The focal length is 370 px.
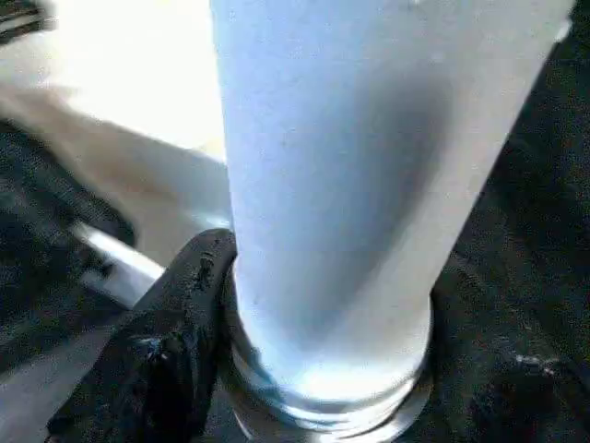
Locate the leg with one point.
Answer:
(369,184)

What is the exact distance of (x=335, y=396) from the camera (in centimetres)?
7.5
